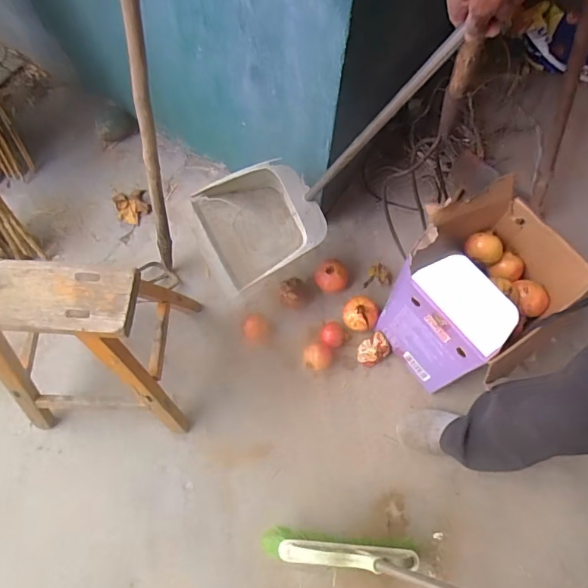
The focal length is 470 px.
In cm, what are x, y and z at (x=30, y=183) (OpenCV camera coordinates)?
(-82.2, -34.4, 146.4)

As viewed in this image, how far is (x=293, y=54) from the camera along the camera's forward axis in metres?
0.858

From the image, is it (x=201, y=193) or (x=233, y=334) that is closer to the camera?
(x=201, y=193)

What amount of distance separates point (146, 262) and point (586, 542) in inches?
50.52

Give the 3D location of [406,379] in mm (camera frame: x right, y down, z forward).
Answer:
(288, 218, 1201)

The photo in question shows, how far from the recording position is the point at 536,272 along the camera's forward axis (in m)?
1.121

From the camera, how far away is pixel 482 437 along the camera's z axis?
914 mm

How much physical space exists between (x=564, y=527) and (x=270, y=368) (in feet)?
2.549

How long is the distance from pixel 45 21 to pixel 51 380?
1.020 m

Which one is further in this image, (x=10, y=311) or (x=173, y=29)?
(x=173, y=29)

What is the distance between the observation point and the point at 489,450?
3.069 ft

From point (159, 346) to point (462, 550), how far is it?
0.820 m

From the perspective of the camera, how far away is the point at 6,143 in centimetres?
137.8

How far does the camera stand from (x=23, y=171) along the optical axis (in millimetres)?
1451

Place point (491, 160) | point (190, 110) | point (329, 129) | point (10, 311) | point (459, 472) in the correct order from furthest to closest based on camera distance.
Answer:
1. point (491, 160)
2. point (190, 110)
3. point (459, 472)
4. point (329, 129)
5. point (10, 311)

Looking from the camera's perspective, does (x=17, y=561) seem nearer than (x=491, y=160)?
Yes

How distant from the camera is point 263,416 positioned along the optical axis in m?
1.197

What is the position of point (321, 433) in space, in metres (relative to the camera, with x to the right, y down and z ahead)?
(0.070, 0.352, 1.182)

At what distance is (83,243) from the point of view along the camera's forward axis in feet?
4.503

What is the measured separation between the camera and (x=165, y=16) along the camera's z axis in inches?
38.09

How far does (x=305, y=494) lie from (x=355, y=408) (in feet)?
0.786

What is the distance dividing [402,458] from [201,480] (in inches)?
19.17

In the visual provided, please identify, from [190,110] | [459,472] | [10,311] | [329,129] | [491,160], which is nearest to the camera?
[10,311]
